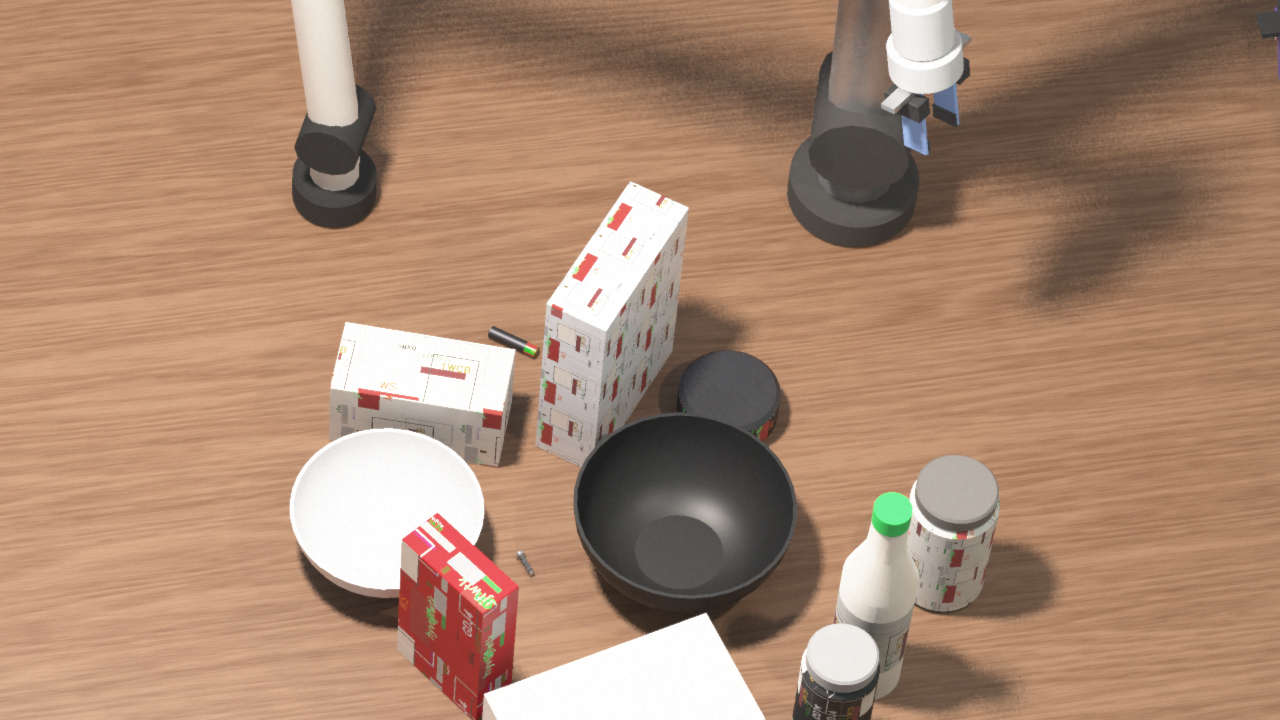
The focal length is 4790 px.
The distance from the camera to the box at (455, 614) comes out to 3.7 metres.
Along the camera's viewing axis, the bowl at (684, 511) is 3.9 metres out.
The estimated depth of the can at (731, 391) from the camera is 4.0 metres.
In this image, the depth of the point at (63, 295) is roughly 4.0 metres.
From the viewpoint of this photo, the point at (1073, 348) is 4.1 metres away.
The image puts the point at (889, 254) at a depth of 4.1 metres.
Looking through the camera, the point at (1075, 237) is about 4.1 metres away.
